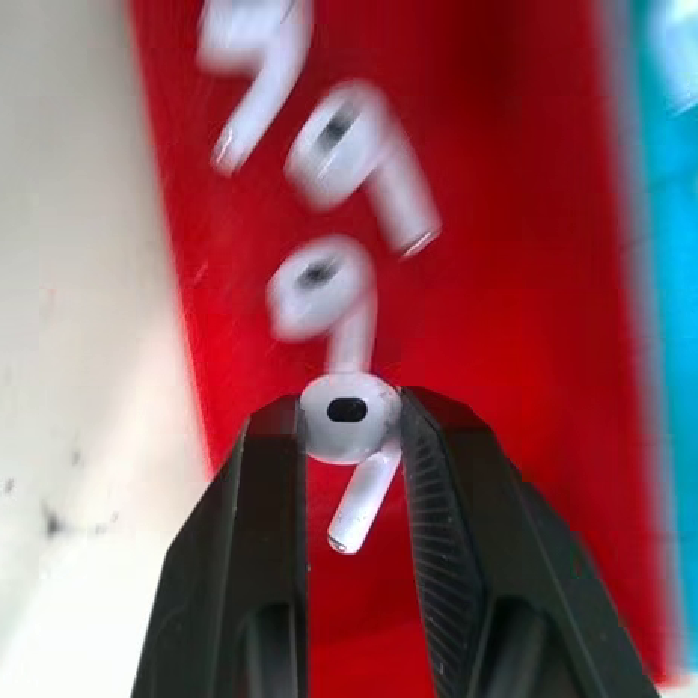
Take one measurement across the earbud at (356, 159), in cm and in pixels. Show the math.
True size ≈ 3.8 cm
Opposite edges: (314, 111), (427, 242)
Size in pixels = √((427 − 314)² + (242 − 111)²) = 173 px
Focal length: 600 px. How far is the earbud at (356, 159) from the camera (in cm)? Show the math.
Depth = focal length × true size ÷ size in pixels = 600 × 3.8 ÷ 173 = 13.2 cm
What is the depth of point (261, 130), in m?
0.13
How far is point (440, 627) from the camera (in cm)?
7.3
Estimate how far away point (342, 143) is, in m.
0.13
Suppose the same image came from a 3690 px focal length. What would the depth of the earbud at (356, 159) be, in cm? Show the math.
Depth = focal length × true size ÷ size in pixels = 3690 × 3.8 ÷ 173 = 81.1 cm
